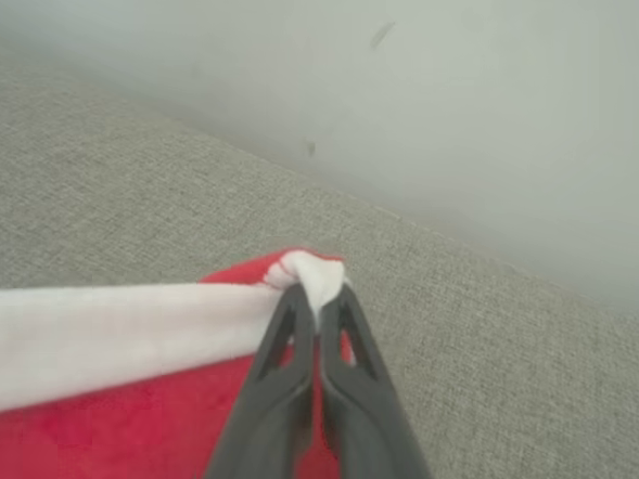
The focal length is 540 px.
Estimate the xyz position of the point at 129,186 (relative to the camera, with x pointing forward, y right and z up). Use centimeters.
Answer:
(17.2, -6.0, 1.6)

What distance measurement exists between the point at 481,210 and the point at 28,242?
262 millimetres

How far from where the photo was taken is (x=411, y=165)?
0.341 metres

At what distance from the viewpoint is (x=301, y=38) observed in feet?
1.060

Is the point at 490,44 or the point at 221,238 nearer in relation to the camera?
the point at 221,238

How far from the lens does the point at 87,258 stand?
148 millimetres

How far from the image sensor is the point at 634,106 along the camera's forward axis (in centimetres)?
26.1

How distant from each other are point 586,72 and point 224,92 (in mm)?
225

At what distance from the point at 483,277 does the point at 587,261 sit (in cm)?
19.1

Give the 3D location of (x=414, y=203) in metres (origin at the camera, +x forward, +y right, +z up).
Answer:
(0.358, 0.063, 0.024)

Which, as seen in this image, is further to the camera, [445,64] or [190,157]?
[445,64]

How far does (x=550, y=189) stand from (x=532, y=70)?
7.0 centimetres

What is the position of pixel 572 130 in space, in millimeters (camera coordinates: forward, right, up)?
(282, 133, 57)

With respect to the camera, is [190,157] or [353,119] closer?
[190,157]

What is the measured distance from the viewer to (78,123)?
194 millimetres

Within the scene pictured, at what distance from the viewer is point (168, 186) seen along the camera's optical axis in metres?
0.175

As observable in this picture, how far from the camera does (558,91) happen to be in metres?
0.274

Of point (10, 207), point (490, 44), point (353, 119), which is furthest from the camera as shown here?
point (353, 119)

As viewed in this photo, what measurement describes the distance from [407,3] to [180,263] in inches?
7.92

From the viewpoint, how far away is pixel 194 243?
159mm

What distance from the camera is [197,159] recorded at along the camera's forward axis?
18.7cm

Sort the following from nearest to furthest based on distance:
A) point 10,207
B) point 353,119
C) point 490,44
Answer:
point 10,207, point 490,44, point 353,119

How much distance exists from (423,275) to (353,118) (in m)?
0.197
